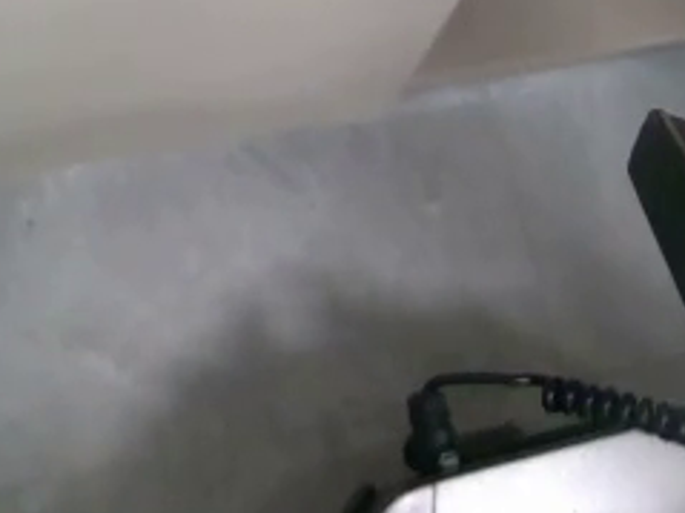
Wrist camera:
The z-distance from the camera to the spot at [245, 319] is 77.3 centimeters.
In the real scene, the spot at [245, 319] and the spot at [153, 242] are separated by 9.9 centimeters, point to point.
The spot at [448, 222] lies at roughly 81.9 centimeters from the camera.
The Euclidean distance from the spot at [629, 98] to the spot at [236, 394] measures 43.6 centimeters.
